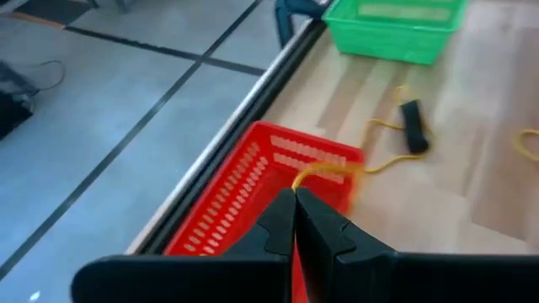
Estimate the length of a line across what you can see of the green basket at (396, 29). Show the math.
True span ≈ 13.8 cm
Opposite edges: (331, 31), (452, 31)
Span in pixels = 452 − 331 = 121 px
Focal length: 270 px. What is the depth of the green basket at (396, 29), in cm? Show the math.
Depth = focal length × true span ÷ span in pixels = 270 × 13.8 ÷ 121 = 30.8 cm
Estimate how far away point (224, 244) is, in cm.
26.2
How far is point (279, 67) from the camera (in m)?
0.379
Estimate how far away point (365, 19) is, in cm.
41.6
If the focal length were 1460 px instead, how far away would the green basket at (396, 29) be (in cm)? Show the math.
Depth = focal length × true span ÷ span in pixels = 1460 × 13.8 ÷ 121 = 166.5 cm
